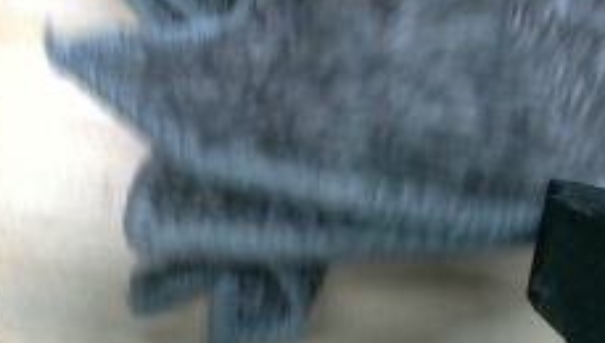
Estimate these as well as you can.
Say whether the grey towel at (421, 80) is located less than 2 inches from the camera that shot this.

no

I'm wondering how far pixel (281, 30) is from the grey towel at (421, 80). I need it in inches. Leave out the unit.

1.4

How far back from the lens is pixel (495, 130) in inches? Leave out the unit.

3.4

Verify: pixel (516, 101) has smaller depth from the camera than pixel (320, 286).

yes

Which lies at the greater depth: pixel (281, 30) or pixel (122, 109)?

pixel (281, 30)

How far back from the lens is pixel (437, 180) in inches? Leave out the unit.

3.3

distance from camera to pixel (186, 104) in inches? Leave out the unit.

3.4

